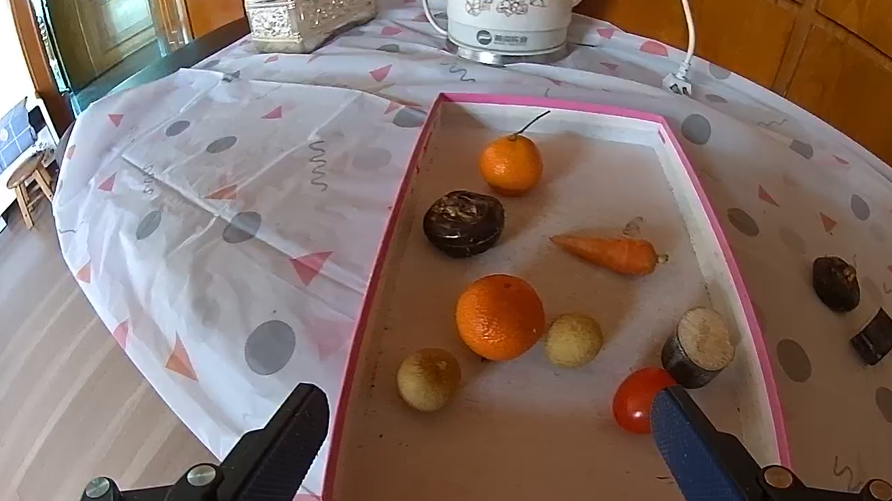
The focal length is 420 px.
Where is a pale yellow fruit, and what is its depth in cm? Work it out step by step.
Position in the image: (429, 375)
Edges: (409, 404), (446, 351)
Size in the image = √((446 - 409)² + (404 - 351)²) = 65 px
Actual size ≈ 2.7 cm
Depth = focal length · actual size / size in the image = 420 · 2.7 / 65 = 17.4 cm
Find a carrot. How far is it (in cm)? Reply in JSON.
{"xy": [629, 256], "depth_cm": 21.9}
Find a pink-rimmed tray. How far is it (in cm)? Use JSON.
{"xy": [527, 452], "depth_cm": 16.5}
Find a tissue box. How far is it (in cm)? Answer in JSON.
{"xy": [312, 5], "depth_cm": 43.5}
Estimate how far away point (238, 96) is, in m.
0.388
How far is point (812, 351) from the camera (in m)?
0.205
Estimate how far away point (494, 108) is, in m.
0.319
